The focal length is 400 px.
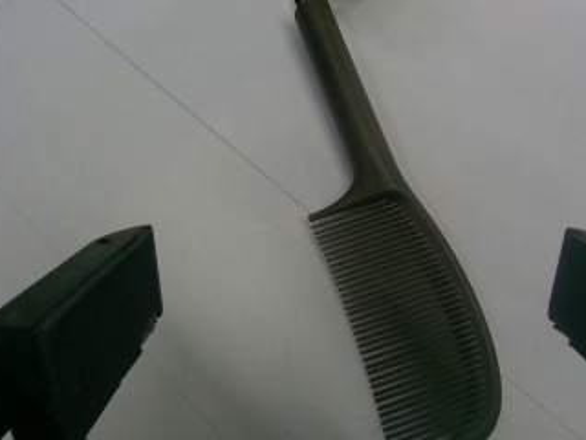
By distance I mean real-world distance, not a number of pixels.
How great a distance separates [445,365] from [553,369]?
0.043 meters

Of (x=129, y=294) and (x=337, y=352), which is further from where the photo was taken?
(x=337, y=352)

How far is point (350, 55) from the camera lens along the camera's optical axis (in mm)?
197

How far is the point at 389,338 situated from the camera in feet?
0.529

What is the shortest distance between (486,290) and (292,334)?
0.084m

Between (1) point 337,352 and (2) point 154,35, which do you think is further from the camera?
(2) point 154,35

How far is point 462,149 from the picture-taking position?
0.185 metres

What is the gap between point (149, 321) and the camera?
0.290 feet

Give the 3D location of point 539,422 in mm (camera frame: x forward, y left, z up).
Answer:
(147, -95, -78)

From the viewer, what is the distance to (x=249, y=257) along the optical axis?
7.09 inches

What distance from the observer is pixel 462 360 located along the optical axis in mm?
154

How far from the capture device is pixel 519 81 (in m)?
0.192

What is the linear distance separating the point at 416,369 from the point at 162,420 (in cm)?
10.5

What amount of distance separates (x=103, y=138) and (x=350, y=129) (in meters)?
0.125

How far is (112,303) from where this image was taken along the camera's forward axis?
75mm

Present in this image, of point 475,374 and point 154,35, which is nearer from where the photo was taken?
point 475,374

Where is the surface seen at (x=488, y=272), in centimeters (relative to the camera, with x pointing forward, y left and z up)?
(16.6, -8.4, -2.2)

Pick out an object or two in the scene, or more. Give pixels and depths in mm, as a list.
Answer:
- narrow handle (345,90): 188 mm
